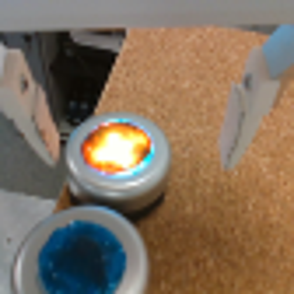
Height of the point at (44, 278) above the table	4.3cm
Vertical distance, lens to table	21.8cm
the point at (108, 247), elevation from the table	4.4cm
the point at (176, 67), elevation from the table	0.0cm
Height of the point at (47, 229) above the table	4.1cm
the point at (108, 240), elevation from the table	4.4cm
